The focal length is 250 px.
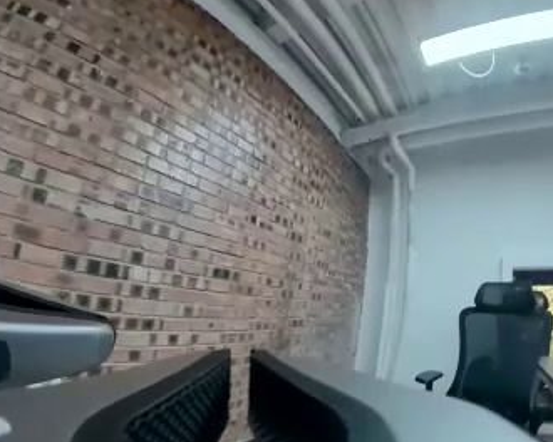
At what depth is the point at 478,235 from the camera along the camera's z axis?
1875 millimetres

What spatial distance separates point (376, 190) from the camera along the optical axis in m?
2.639

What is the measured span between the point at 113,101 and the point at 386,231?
8.072 ft

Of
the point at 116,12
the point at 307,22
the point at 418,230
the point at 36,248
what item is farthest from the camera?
the point at 418,230

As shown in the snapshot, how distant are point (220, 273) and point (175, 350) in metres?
0.365

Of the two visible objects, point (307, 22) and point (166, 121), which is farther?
point (307, 22)

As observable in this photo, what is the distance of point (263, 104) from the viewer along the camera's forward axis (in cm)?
136.0

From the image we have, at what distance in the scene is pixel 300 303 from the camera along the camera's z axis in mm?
1520

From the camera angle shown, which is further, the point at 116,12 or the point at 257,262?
the point at 257,262

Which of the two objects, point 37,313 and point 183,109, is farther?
point 183,109

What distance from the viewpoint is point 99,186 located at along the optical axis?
68.2 centimetres

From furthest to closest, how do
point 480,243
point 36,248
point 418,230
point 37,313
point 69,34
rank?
point 418,230
point 480,243
point 69,34
point 36,248
point 37,313

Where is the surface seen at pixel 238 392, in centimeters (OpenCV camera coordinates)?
(-16.7, 84.0, 108.0)

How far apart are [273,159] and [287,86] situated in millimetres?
583

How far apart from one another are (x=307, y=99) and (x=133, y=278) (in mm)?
1631

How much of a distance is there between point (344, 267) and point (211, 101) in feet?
5.219

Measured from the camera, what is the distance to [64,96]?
587mm

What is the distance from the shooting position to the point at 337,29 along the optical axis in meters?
1.503

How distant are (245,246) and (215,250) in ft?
0.589

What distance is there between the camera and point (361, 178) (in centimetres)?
249.8

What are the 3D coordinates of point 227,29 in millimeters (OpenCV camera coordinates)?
(-243, -1047, 1170)

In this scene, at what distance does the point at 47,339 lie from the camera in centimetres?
7.2

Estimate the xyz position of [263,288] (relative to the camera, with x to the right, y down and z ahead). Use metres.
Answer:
(-0.061, 0.346, 1.262)
